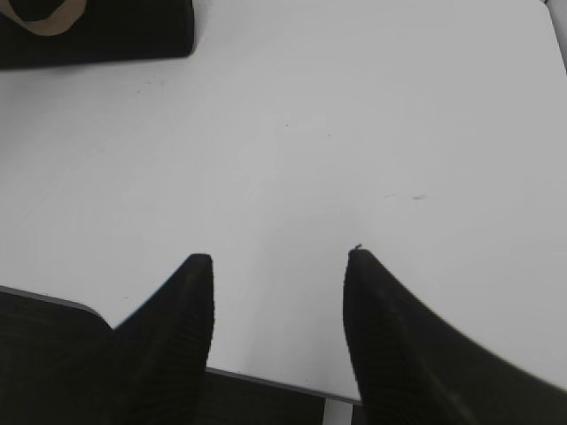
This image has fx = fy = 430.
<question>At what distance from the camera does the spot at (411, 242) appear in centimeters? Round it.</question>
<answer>30</answer>
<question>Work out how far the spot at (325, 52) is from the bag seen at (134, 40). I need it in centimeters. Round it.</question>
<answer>17</answer>
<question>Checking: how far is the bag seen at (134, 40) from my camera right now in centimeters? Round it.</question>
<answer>38</answer>
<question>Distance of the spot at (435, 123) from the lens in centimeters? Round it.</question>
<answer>35</answer>
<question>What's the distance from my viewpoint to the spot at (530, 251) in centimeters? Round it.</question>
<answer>30</answer>
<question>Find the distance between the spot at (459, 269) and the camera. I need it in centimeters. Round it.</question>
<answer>29</answer>
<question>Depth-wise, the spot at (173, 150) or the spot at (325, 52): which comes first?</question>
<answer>spot at (173, 150)</answer>
